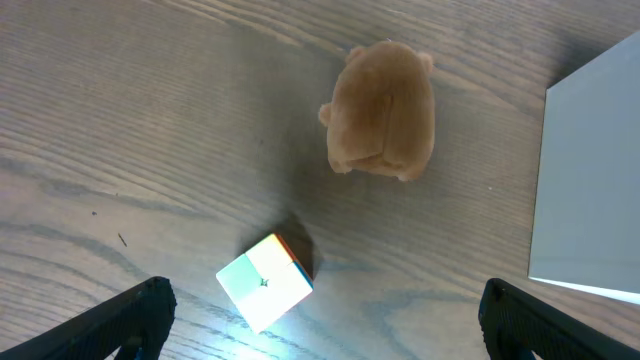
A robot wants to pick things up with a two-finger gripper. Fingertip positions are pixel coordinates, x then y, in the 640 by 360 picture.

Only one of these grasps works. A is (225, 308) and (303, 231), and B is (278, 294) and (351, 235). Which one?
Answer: A

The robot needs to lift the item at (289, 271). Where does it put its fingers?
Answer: [[231, 307], [308, 248]]

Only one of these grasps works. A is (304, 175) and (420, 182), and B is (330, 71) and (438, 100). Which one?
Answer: B

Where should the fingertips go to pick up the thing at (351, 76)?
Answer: [[324, 102], [437, 118]]

